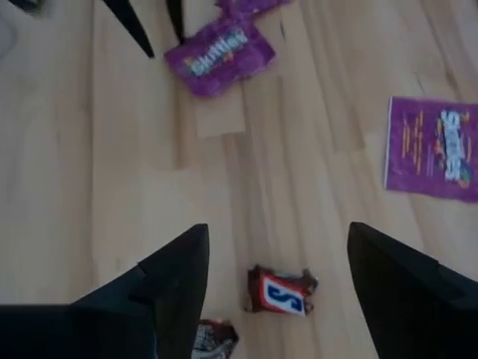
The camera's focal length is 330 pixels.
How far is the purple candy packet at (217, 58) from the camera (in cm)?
31.1
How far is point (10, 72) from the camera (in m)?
0.312
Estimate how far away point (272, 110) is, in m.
0.284
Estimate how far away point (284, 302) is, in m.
0.224
